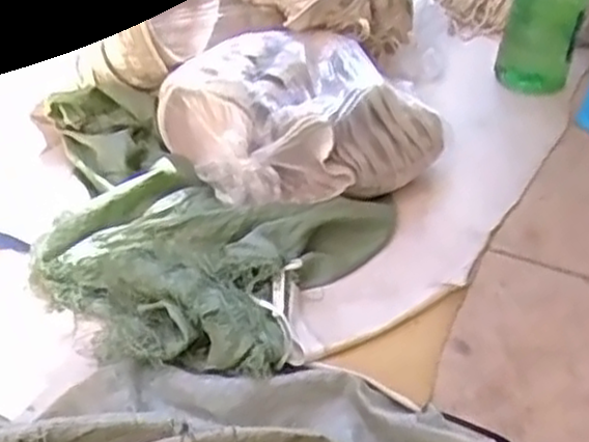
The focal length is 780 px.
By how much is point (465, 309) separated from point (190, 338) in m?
0.426

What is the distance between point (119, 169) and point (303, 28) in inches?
18.23

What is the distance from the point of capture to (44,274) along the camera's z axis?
1.109 m

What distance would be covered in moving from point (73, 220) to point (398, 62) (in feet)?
2.846

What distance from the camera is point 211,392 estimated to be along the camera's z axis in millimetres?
946

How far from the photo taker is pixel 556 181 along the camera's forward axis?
148.5 centimetres

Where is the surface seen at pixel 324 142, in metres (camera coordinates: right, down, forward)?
(0.046, -0.122, 1.215)

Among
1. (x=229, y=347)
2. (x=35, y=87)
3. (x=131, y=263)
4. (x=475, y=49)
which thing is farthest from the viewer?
(x=475, y=49)

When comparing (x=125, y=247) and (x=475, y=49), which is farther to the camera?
(x=475, y=49)

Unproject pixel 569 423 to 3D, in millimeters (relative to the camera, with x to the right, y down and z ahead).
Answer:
(357, 263, 1011)

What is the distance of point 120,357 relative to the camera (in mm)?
977

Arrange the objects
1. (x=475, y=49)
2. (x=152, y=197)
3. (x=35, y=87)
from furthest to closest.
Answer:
(x=475, y=49) → (x=35, y=87) → (x=152, y=197)

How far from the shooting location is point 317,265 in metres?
1.176

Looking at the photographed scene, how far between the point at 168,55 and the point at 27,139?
370 mm

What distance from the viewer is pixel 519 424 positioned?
100.7 cm

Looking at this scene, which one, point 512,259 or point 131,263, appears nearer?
point 131,263

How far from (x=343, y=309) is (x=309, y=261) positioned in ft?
0.312

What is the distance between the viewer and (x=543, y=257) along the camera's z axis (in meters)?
1.308

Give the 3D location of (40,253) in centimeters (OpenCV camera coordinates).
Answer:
(-36.8, 4.7, 113.5)

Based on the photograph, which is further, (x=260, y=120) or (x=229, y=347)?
(x=260, y=120)

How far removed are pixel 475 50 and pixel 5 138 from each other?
3.733 ft

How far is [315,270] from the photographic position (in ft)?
3.840

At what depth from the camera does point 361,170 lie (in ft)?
4.153
